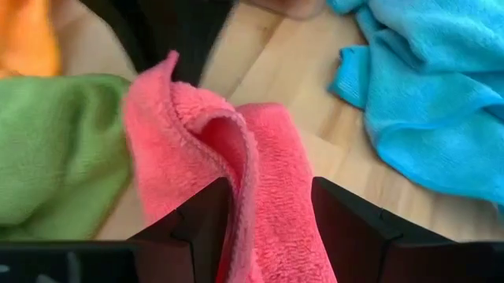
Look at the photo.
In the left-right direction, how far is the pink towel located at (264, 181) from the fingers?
0.3 centimetres left
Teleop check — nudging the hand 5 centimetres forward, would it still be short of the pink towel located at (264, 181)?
no
